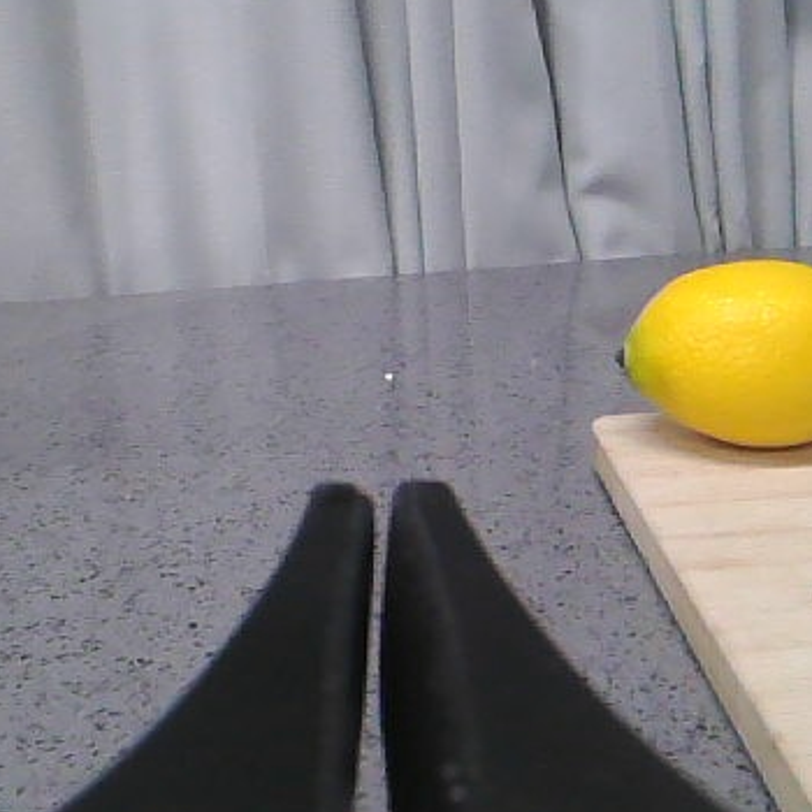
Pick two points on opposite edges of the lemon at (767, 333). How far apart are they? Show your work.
Physical size ≈ 6.6 cm
Opposite edges: (728, 442), (793, 263)
Size in pixels = √((793 - 728)² + (442 - 263)²) = 190 px
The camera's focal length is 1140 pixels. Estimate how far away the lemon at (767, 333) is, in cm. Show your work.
Depth = focal length × physical size / size in pixels = 1140 × 6.6 / 190 = 39.6 cm
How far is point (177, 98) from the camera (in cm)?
73.9
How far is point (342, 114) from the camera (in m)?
0.73
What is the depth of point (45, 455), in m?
0.49
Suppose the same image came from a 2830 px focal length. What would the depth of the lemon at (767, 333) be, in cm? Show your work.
Depth = focal length × physical size / size in pixels = 2830 × 6.6 / 190 = 98.3 cm
